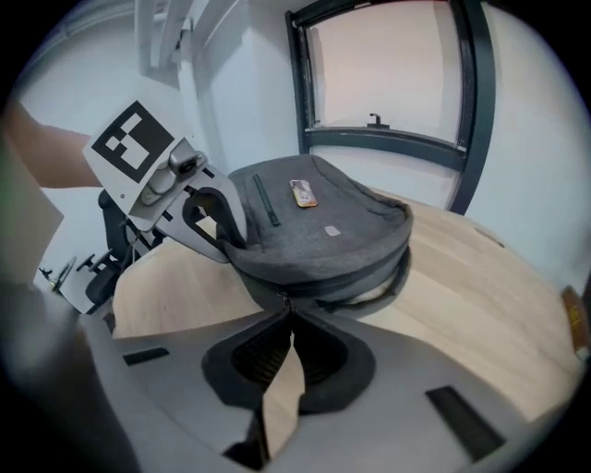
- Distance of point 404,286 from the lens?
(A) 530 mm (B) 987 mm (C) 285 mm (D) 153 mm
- (D) 153 mm
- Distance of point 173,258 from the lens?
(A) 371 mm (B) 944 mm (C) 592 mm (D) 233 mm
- (D) 233 mm
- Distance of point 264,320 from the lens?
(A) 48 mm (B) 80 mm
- (B) 80 mm
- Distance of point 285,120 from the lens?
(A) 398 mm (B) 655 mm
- (B) 655 mm
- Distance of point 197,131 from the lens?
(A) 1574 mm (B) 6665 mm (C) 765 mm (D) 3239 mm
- (C) 765 mm
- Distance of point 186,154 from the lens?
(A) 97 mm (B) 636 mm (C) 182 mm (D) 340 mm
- (A) 97 mm
